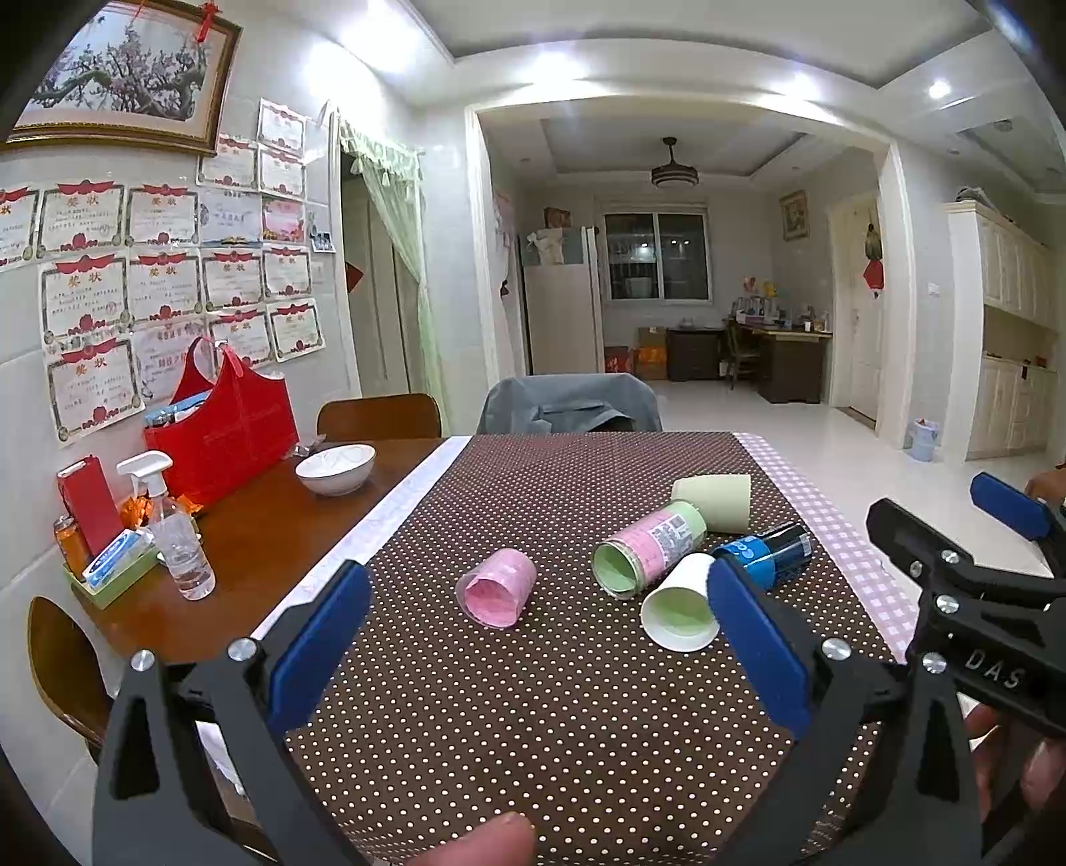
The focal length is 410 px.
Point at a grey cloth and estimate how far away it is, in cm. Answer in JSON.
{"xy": [571, 401], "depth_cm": 116.1}
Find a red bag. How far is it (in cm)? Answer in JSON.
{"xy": [242, 428], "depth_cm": 80.3}
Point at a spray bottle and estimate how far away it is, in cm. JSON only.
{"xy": [194, 569], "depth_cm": 40.2}
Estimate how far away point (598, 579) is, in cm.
42.9
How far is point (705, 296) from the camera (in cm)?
453.2
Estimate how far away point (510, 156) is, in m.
3.173
